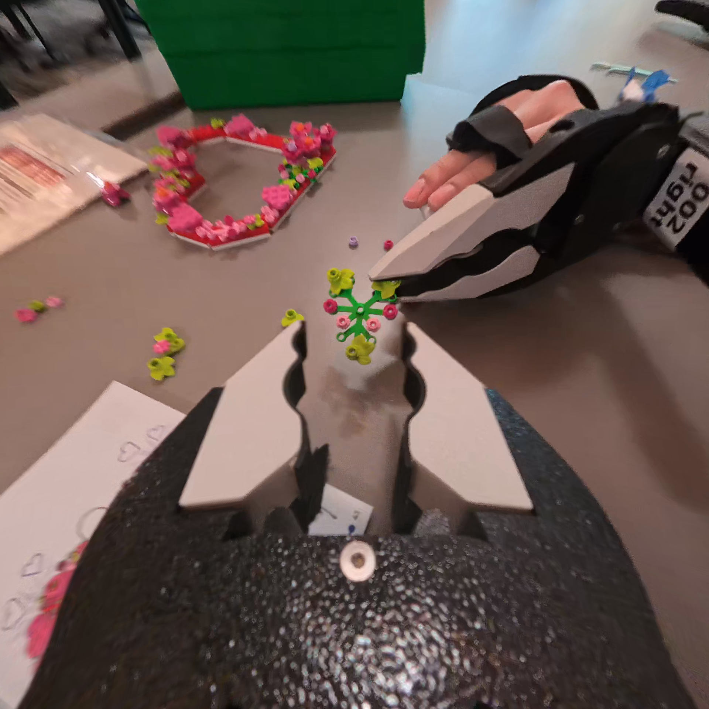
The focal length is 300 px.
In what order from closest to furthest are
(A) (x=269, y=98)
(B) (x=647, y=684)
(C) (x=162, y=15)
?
1. (B) (x=647, y=684)
2. (C) (x=162, y=15)
3. (A) (x=269, y=98)

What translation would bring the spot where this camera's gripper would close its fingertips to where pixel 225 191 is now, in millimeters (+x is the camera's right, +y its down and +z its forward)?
(-124, -140, 132)

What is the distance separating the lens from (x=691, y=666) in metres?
0.120

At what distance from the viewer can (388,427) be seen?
0.563 ft

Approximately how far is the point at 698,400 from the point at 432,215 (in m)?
0.194

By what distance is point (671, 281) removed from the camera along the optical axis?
223mm

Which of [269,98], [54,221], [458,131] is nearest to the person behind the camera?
[458,131]

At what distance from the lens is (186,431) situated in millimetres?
78

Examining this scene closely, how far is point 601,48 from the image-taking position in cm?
49.6

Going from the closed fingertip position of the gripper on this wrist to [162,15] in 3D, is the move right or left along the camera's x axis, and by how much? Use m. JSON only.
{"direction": "left", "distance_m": 0.189}

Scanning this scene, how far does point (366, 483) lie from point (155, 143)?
0.414 metres

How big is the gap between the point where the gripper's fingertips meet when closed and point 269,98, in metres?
0.376

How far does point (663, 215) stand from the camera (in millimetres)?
159

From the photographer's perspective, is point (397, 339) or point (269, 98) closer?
point (397, 339)

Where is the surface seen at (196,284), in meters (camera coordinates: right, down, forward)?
(-0.121, -0.053, 0.227)

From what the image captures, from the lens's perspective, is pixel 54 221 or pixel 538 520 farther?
pixel 54 221

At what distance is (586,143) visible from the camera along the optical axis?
12.7cm

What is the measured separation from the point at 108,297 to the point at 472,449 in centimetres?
26.7

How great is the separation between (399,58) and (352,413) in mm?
406

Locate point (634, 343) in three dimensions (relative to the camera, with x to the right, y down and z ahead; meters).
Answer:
(0.185, -0.007, 0.197)

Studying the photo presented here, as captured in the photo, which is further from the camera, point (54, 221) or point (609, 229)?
point (54, 221)

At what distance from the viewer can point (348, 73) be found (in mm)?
345

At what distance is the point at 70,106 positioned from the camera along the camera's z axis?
377mm

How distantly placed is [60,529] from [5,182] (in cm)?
35.4

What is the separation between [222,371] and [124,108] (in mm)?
420

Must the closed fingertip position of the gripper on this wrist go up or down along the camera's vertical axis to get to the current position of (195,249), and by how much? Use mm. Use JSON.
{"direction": "up", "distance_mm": 72}

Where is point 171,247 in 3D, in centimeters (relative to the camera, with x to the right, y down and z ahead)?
(-15.2, -8.9, 24.8)
